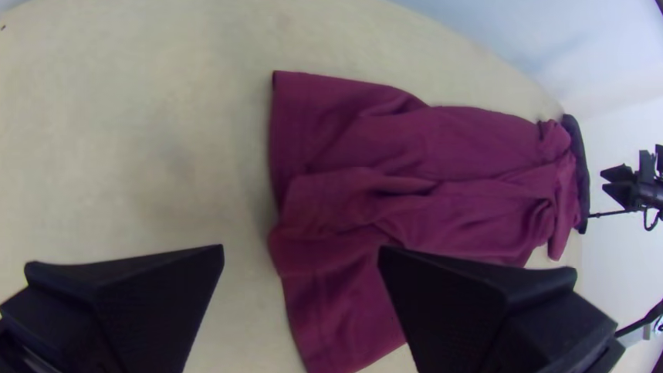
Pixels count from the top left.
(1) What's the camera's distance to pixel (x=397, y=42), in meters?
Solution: Maybe 0.224 meters.
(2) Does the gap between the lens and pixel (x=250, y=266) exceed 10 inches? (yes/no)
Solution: no
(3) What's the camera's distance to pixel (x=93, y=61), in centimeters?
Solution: Around 10.9 centimeters.
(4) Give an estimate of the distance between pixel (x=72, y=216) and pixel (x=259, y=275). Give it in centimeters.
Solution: Close to 12.3 centimeters.
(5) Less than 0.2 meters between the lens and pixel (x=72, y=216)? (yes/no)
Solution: yes
